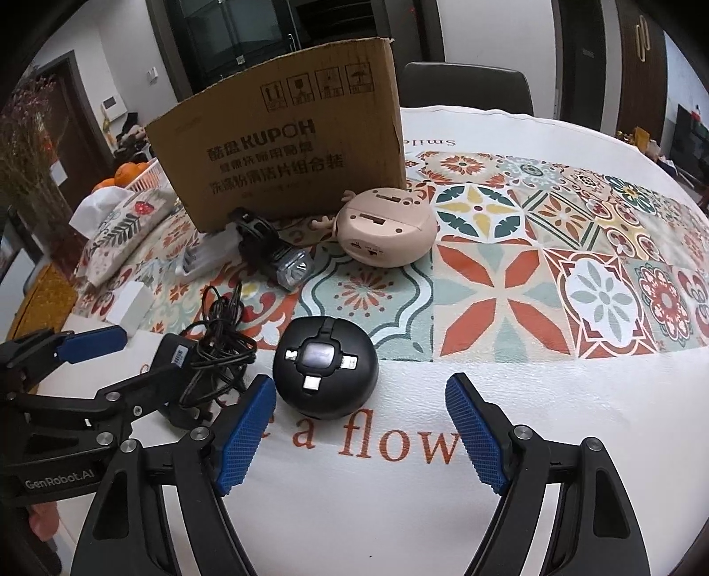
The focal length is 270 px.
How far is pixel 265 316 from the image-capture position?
183 mm

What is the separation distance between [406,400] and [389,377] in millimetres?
16

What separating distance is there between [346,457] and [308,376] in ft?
0.15

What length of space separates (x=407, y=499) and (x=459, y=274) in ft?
0.46

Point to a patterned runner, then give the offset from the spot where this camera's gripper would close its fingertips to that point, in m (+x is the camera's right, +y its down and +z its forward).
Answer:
[531, 275], offset (0.121, -0.057, 0.034)

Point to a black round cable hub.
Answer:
[325,367]

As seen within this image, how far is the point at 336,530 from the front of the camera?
96 millimetres

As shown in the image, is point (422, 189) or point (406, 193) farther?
point (422, 189)

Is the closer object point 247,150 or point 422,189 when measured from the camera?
point 247,150

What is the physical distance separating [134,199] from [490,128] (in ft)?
1.99

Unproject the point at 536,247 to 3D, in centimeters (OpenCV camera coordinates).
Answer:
(14.0, -4.5, 17.8)

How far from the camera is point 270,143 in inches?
7.17

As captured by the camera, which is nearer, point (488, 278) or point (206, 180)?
point (488, 278)

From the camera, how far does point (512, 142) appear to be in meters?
0.31

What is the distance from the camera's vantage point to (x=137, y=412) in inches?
3.27

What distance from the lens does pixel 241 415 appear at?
8.3 centimetres

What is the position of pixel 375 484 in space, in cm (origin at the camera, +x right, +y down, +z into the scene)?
(0.8, 8.4, 10.9)

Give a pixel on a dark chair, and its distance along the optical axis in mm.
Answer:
(465, 87), 518 mm

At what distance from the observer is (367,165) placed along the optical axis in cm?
19.5

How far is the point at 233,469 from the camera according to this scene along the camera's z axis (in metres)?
0.07
